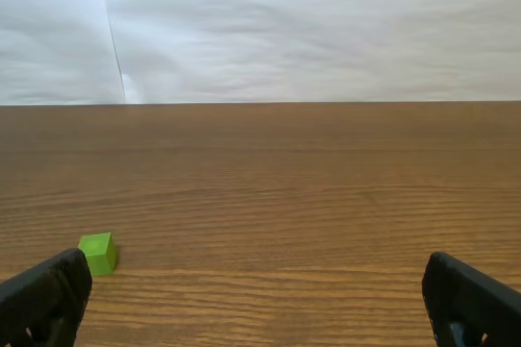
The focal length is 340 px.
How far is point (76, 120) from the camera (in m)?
0.569
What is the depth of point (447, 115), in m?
0.583
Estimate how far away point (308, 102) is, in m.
0.629
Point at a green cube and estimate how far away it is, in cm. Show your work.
Pixel: (98, 254)
Opposite edges: (95, 235), (101, 275)
Span in the image = √((101 - 95)² + (275 - 235)²) = 40 px
True span ≈ 3.6 cm
Depth = focal length × true span / span in the image = 340 × 3.6 / 40 = 30.6 cm
